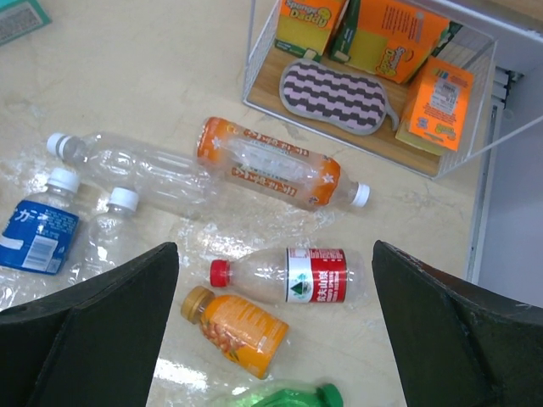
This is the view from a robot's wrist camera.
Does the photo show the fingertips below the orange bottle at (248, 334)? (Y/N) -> N.
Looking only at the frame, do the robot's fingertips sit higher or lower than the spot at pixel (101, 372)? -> In the frame, the robot's fingertips appear higher than the spot at pixel (101, 372).
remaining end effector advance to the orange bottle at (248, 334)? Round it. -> Still 0.04 meters.
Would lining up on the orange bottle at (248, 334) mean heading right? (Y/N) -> N
